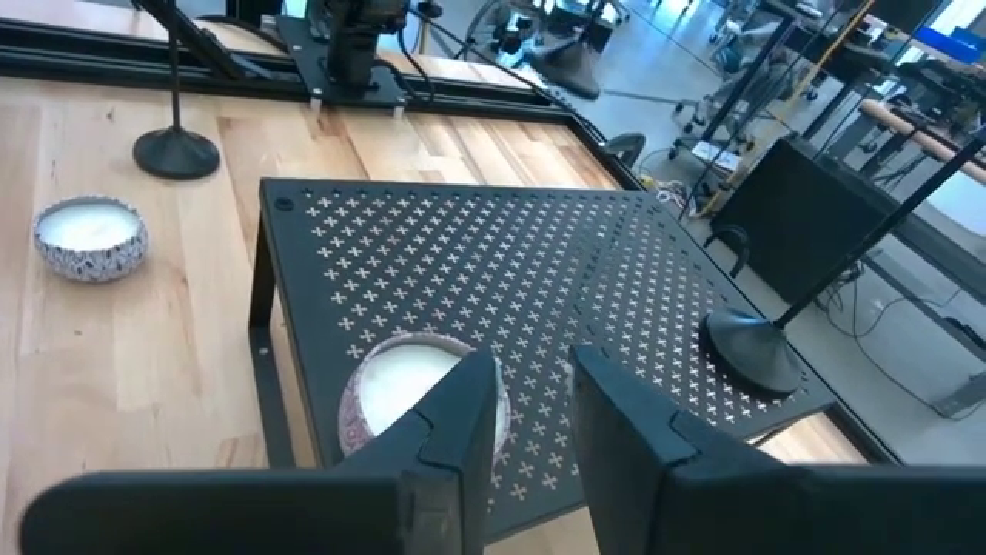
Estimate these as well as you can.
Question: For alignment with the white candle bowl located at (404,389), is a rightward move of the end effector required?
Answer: No.

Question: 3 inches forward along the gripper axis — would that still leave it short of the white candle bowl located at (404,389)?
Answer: No.

